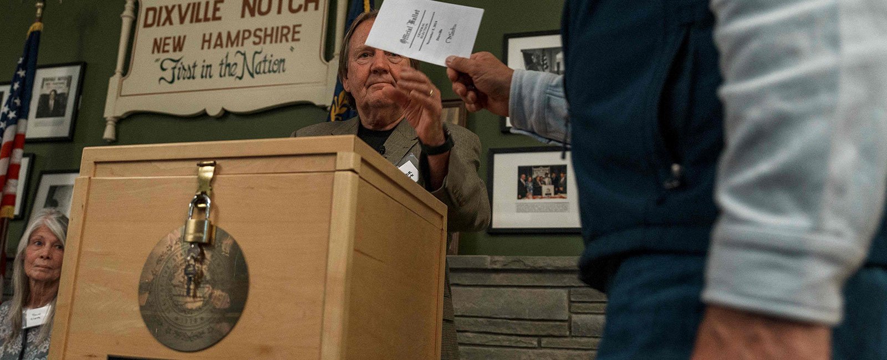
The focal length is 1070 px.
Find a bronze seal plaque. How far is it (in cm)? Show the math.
Pixel: (190, 293)
Endpoints: (159, 342), (230, 235)
Span in pixels = √((230 - 159)² + (342 - 235)²) = 128 px
Physical span ≈ 19.5 cm
Depth = focal length × physical span / span in pixels = 1070 × 19.5 / 128 = 163.0 cm
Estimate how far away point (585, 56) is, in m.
1.408
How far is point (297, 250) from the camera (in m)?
1.611
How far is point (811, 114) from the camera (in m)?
1.186
